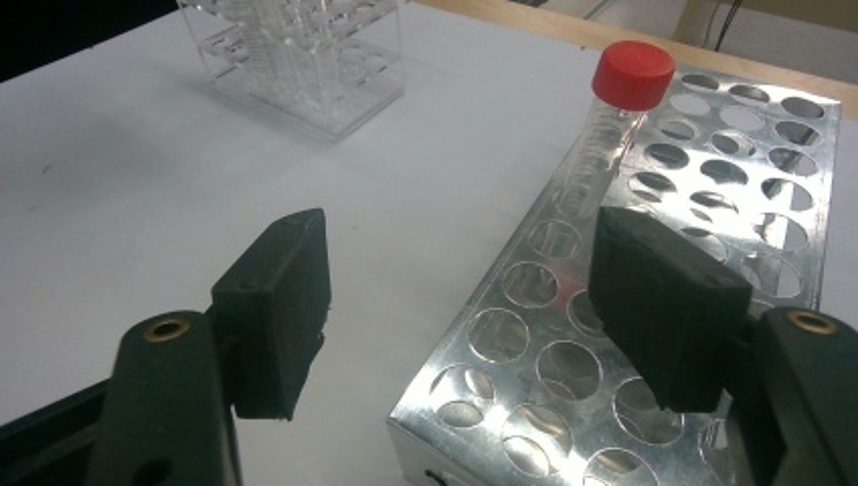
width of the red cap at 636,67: 2.0 centimetres
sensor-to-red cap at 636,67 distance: 12.4 centimetres
